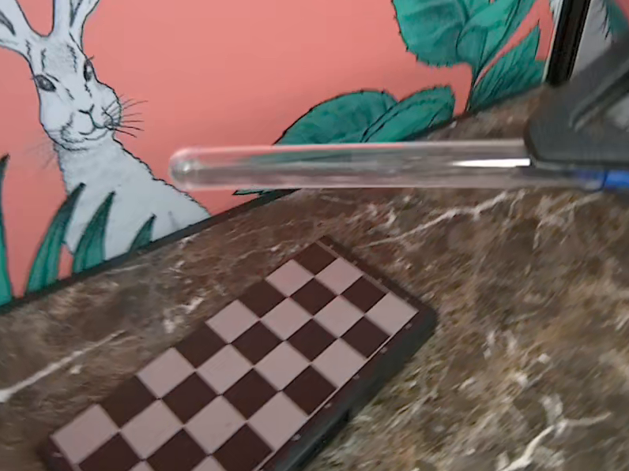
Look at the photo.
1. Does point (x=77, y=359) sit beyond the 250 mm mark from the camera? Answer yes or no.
yes
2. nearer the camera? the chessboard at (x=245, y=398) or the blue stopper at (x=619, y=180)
The blue stopper is closest.
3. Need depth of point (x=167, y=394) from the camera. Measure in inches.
That's 16.8 in.
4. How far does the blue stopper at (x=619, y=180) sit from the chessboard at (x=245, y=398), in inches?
Around 12.8 in, point to point.
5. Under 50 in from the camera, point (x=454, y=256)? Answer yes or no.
yes
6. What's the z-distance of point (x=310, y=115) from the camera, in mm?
Looks like 652 mm.
